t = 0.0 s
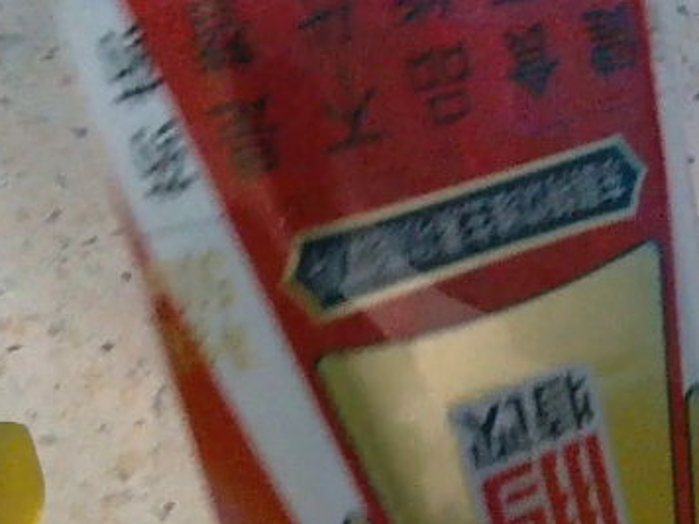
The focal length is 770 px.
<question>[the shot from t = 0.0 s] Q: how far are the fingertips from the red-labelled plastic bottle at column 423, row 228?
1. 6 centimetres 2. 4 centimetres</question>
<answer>2.</answer>
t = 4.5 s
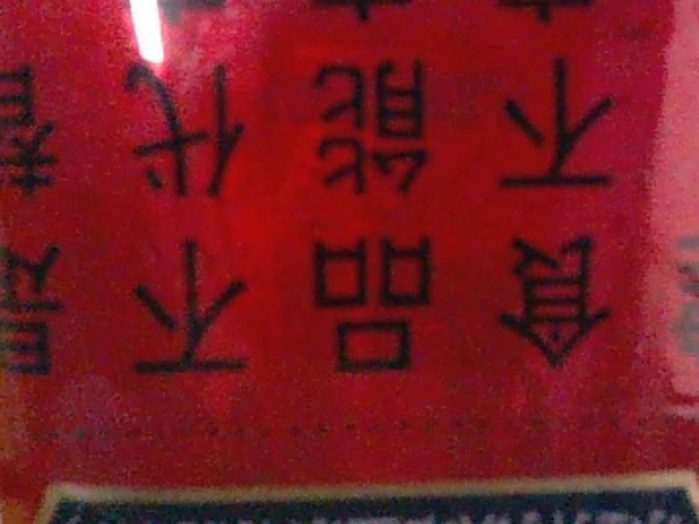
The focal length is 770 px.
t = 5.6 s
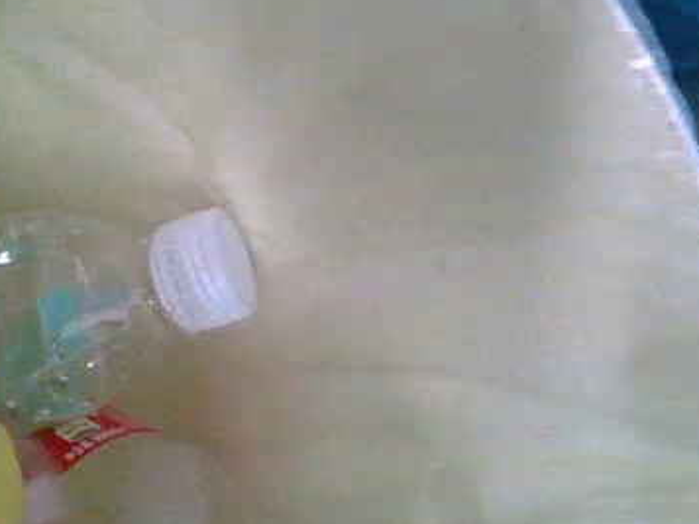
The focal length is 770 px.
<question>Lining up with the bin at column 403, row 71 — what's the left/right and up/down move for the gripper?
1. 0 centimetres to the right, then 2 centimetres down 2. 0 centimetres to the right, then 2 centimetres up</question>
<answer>2.</answer>
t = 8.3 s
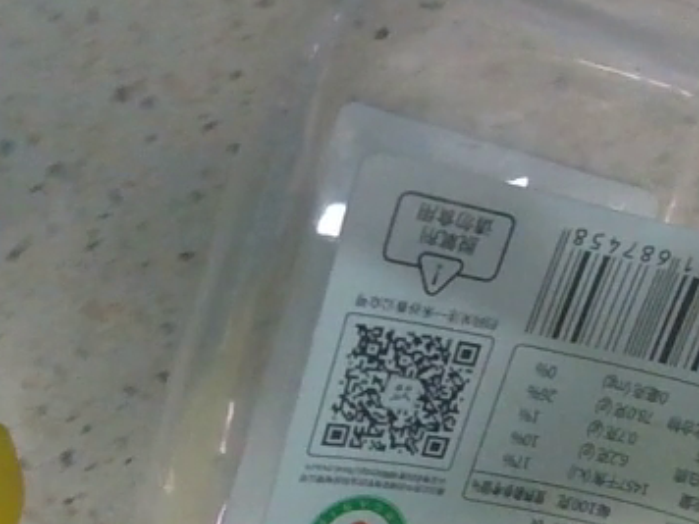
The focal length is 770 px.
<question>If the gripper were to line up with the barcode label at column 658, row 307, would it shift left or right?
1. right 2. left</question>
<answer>1.</answer>
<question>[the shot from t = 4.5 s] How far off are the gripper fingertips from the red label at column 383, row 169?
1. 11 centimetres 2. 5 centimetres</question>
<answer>2.</answer>
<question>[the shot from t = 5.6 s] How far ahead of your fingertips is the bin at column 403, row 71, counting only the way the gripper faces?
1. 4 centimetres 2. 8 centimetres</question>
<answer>2.</answer>
